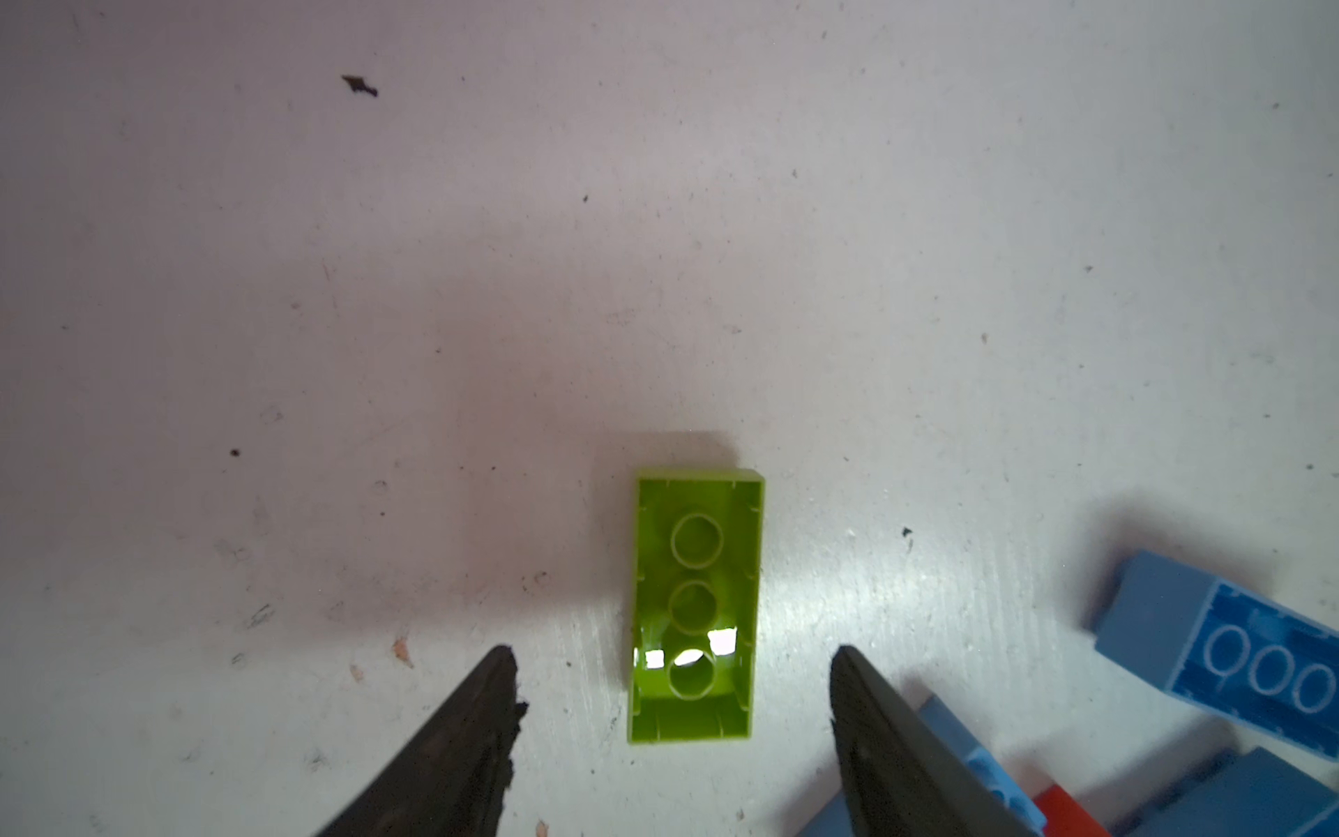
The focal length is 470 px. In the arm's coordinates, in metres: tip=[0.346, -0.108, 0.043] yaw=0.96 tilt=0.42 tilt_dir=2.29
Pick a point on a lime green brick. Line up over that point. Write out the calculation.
Lime green brick: pixel (692, 602)
Where the gripper would land: (660, 622)
Gap right in the image ≈ 0.009 m
Gap up in the image ≈ 0.005 m
Image right, in the arm's axes = (cos(yaw), sin(yaw)) = (cos(0.96), sin(0.96)) = (0.574, 0.819)
Image up, in the arm's axes = (-sin(yaw), cos(yaw)) = (-0.819, 0.574)
Move = gap right · image right + gap up · image up = 0.009 · (0.574, 0.819) + 0.005 · (-0.819, 0.574) = (0.001, 0.010) m
New position = tip + move = (0.346, -0.108) + (0.001, 0.010) = (0.347, -0.098) m
Length of the move = √(0.001² + 0.010²) = 0.010 m
Lined up before the move (within 0.02 m)? 0.010 < 0.02, so yes
